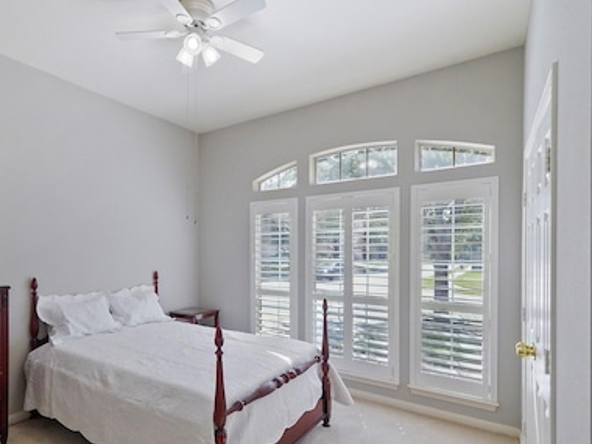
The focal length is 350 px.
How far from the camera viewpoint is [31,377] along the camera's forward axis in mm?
2564

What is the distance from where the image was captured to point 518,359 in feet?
10.0

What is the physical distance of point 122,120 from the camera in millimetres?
3839

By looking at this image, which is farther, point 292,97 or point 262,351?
point 292,97

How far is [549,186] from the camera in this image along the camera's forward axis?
1668 mm

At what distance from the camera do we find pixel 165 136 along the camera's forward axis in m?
4.40

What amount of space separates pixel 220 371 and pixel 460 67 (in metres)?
3.23

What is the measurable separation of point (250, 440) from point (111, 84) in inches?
135

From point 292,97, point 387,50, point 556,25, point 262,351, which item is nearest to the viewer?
point 556,25

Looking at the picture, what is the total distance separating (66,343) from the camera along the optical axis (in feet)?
8.50

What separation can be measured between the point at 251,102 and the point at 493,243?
8.88ft

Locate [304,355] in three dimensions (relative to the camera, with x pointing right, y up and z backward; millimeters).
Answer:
(36, -1058, -2674)

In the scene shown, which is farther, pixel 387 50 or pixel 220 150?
pixel 220 150

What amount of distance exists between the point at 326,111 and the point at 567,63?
285cm

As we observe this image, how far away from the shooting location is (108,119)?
12.1ft

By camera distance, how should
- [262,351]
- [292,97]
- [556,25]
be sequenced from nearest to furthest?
[556,25], [262,351], [292,97]

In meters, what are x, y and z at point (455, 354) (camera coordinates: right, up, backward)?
(1.33, -1.18, -3.21)

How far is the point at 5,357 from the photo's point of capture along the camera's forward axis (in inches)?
86.2

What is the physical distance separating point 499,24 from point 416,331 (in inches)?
97.2

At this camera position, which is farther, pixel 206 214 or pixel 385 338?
pixel 206 214

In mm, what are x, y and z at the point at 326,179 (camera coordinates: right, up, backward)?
(271, 431, -4088)

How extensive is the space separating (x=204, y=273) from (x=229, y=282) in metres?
0.47

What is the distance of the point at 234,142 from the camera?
4.60 metres
